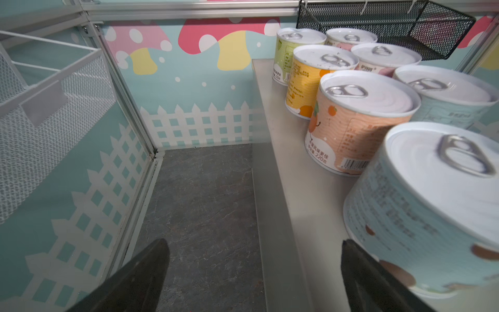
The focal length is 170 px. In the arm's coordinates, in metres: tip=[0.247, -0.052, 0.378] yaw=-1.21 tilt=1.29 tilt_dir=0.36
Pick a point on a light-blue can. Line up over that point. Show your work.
Light-blue can: pixel (458, 98)
Going straight down, the gripper lands: below the image
Gap right in the image ~ 0.168 m
Gap up in the image ~ 0.095 m
Image right, in the arm's axes = (cos(yaw), sin(yaw)) = (cos(-1.21), sin(-1.21)) = (0.353, -0.936)
Image up, in the arm's axes = (-sin(yaw), cos(yaw)) = (0.936, 0.353)
Move = gap right * image right + gap up * image up = 0.168 * (0.353, -0.936) + 0.095 * (0.936, 0.353) = (0.148, -0.124) m
Goal = tip + move = (0.247, -0.052) + (0.148, -0.124) = (0.395, -0.176) m
Length of the move = sqrt(0.148**2 + (-0.124)**2) = 0.193 m
Lined up already (within 0.02 m)? 0.193 >= 0.02, so no
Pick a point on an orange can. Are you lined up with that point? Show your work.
Orange can: pixel (317, 60)
Going straight down, the gripper lands: below the image
Gap right in the image ~ 0.075 m
Gap up in the image ~ 0.175 m
Image right, in the arm's axes = (cos(yaw), sin(yaw)) = (cos(-1.21), sin(-1.21)) = (0.353, -0.936)
Image up, in the arm's axes = (-sin(yaw), cos(yaw)) = (0.936, 0.353)
Move = gap right * image right + gap up * image up = 0.075 * (0.353, -0.936) + 0.175 * (0.936, 0.353) = (0.190, -0.008) m
Goal = tip + move = (0.247, -0.052) + (0.190, -0.008) = (0.437, -0.060) m
Length of the move = sqrt(0.190**2 + (-0.008)**2) = 0.190 m
Lined up (within 0.02 m)? 0.190 >= 0.02, so no
